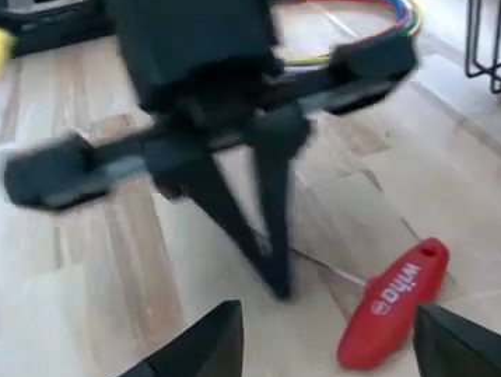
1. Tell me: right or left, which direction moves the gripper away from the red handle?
Left.
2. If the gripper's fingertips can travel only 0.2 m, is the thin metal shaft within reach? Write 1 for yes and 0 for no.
1
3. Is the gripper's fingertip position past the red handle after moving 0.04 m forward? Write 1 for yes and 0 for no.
0
